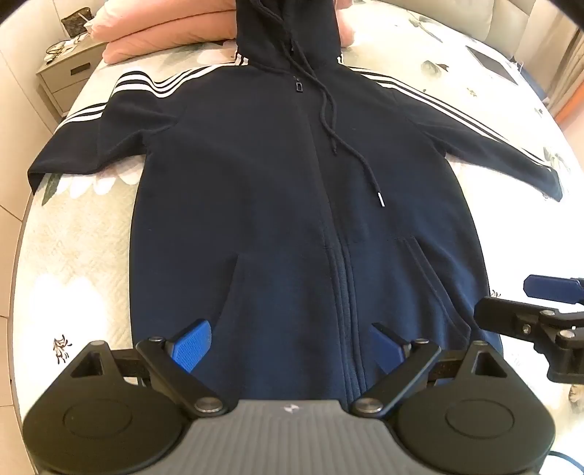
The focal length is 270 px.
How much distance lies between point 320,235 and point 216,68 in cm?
39.9

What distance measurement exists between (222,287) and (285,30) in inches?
19.15

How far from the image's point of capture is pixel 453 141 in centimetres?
45.6

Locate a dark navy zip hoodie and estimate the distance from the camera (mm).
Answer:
(277,189), 353 mm

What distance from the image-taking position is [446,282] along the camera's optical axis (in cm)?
34.4

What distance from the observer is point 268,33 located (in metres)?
0.403

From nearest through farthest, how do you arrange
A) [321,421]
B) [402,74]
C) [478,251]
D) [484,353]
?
1. [321,421]
2. [484,353]
3. [478,251]
4. [402,74]

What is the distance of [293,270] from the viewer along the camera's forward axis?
31.6cm

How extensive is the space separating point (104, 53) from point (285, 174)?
589mm

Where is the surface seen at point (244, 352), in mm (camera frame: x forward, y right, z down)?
(274, -50, 108)

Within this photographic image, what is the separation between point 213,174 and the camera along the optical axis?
0.348 metres

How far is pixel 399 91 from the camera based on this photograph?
495mm

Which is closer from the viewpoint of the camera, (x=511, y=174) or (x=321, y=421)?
(x=321, y=421)

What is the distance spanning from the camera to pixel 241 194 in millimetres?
343

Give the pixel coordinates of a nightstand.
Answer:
(65,76)

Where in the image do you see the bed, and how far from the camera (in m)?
[73,255], 0.286 m

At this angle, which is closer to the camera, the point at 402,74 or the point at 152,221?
the point at 152,221

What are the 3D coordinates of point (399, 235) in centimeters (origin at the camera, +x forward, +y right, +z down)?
(35.8, 15.1, -2.2)

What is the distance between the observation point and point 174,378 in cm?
6.7

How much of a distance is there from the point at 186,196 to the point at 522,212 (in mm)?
666
